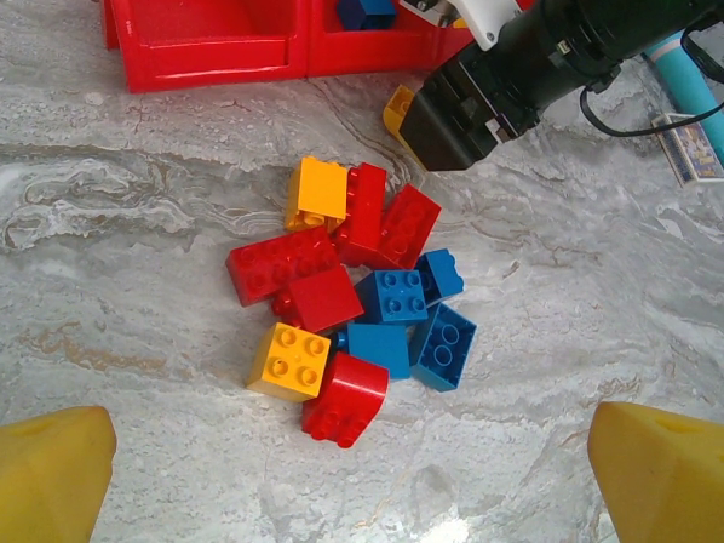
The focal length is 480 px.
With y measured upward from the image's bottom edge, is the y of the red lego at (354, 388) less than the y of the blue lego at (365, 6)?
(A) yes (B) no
A
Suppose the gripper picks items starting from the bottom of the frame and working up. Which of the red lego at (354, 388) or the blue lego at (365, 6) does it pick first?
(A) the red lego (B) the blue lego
A
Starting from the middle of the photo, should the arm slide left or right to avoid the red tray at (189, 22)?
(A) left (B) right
B
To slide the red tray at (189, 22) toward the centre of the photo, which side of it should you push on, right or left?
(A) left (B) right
A
